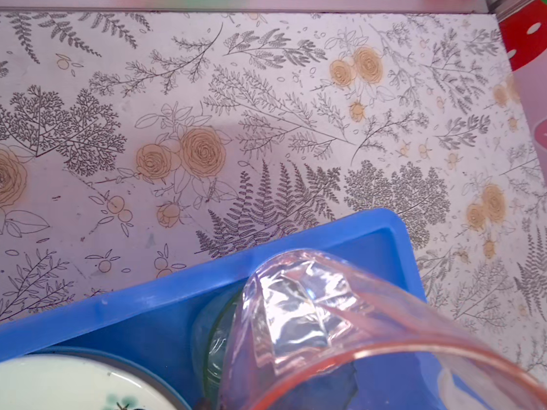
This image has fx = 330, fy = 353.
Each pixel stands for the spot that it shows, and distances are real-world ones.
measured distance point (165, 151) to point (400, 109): 26.8 cm
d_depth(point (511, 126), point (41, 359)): 34.8 cm
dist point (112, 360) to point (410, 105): 38.0 cm
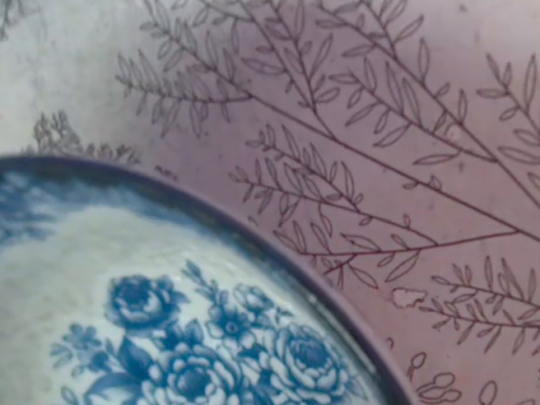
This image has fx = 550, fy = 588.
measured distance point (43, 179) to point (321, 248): 6.0 cm
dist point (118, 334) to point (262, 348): 3.1 cm
